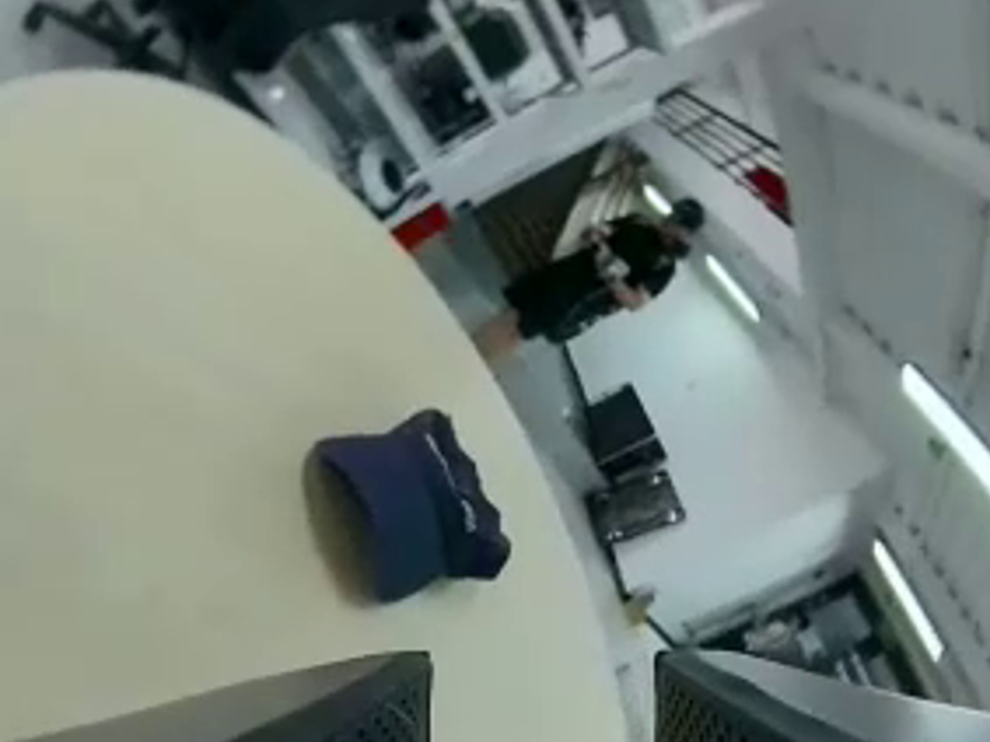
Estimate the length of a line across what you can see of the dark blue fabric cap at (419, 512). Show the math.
True span ≈ 12.3 cm
Edge pixels: (387, 433), (445, 576)
Span in pixels = √((445 − 387)² + (576 − 433)²) = 154 px
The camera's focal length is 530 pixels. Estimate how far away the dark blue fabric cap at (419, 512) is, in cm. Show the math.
Depth = focal length × true span ÷ span in pixels = 530 × 12.3 ÷ 154 = 42.3 cm
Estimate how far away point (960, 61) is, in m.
1.67
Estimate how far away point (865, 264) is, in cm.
340.2
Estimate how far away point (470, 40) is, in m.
2.02
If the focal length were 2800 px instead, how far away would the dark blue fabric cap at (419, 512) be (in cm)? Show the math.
Depth = focal length × true span ÷ span in pixels = 2800 × 12.3 ÷ 154 = 223.6 cm
